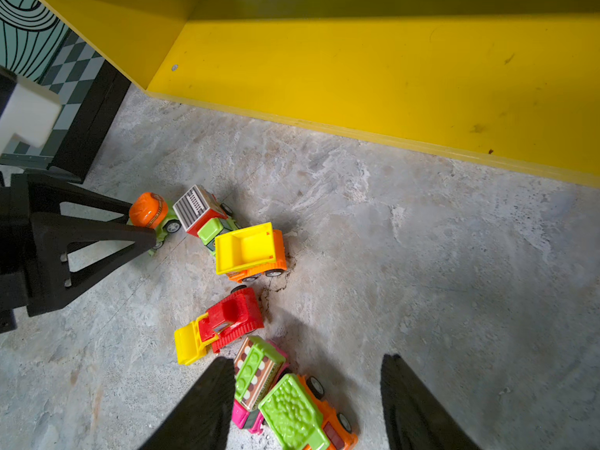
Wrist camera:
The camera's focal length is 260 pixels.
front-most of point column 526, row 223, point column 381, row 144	point column 526, row 223
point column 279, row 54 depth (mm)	256
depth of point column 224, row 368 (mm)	86
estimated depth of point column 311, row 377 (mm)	163
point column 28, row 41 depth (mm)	470
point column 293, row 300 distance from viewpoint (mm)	189
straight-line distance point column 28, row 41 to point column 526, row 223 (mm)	765
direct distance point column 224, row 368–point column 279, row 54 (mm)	263
